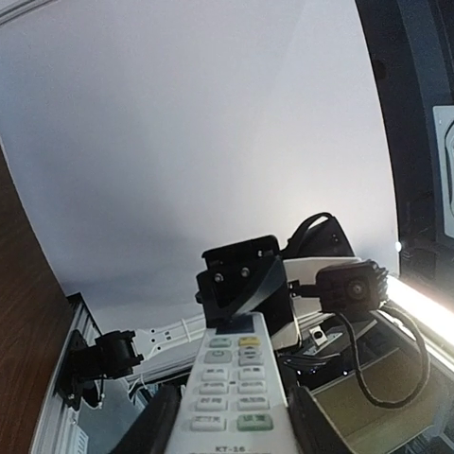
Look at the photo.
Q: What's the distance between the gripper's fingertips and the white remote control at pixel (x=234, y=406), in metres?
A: 0.003 metres
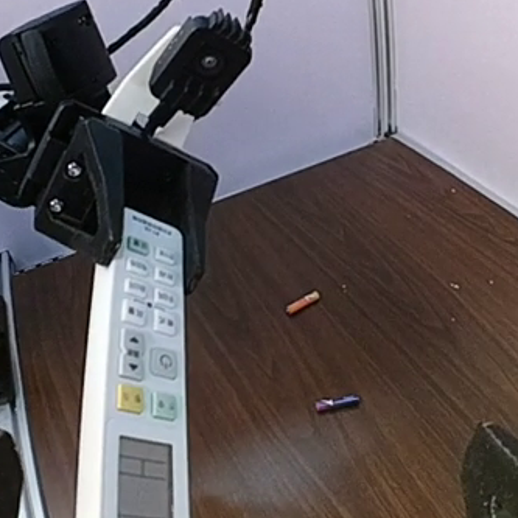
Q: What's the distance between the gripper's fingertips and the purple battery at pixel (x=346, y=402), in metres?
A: 0.449 metres
